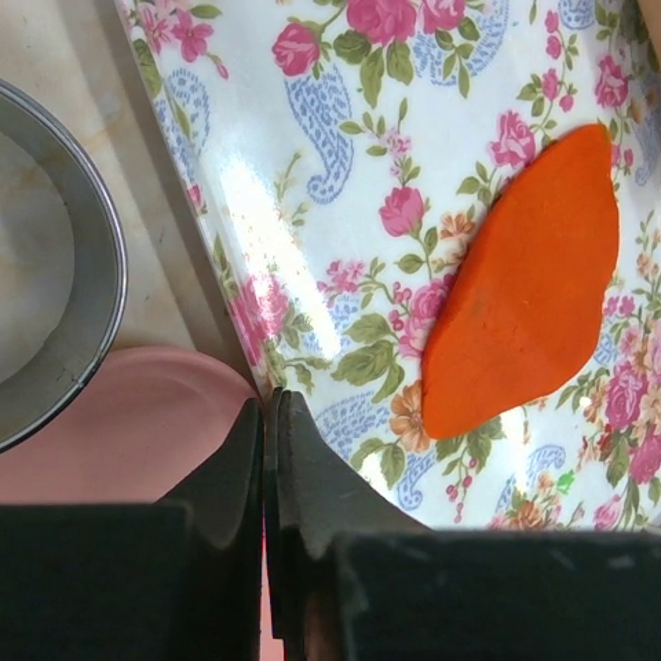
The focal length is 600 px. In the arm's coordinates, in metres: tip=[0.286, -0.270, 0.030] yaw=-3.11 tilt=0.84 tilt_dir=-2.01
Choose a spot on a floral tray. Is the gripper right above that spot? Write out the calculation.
Floral tray: at (360, 113)
Spot straight below the gripper: (250, 395)
Error right in the picture ≈ 0.031 m
Error up in the picture ≈ 0.077 m
Picture right, in the arm's axes = (cos(yaw), sin(yaw)) = (cos(-3.11), sin(-3.11)) = (-1.000, -0.032)
Picture up, in the arm's axes = (-sin(yaw), cos(yaw)) = (0.032, -1.000)
Move = error right * picture right + error up * picture up = 0.031 * (-1.000, -0.032) + 0.077 * (0.032, -1.000) = (-0.029, -0.078) m
Goal = tip + move = (0.286, -0.270) + (-0.029, -0.078) = (0.257, -0.348) m
Length of the move = sqrt((-0.029)^2 + (-0.078)^2) = 0.083 m
Lined up (within 0.02 m)? 0.083 >= 0.02, so no
